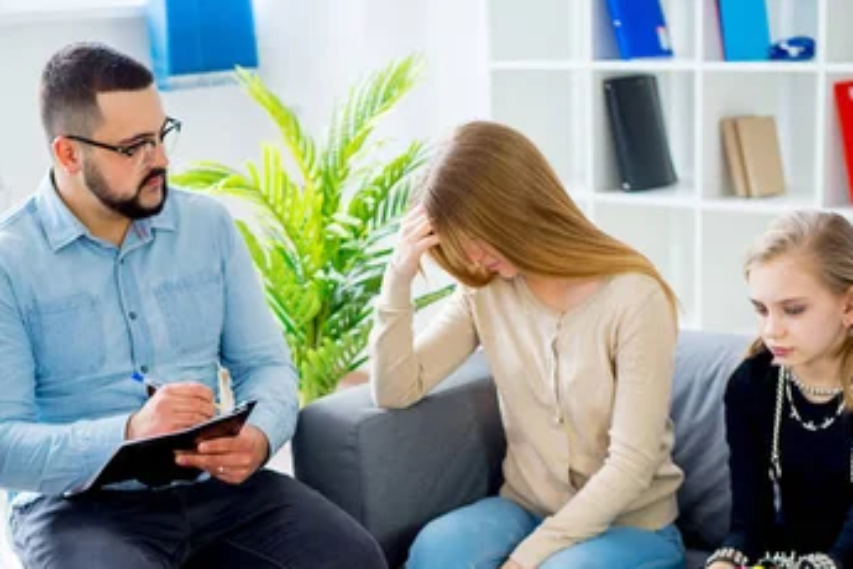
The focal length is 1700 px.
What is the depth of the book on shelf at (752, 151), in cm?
405.1
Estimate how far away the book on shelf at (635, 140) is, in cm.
426.2
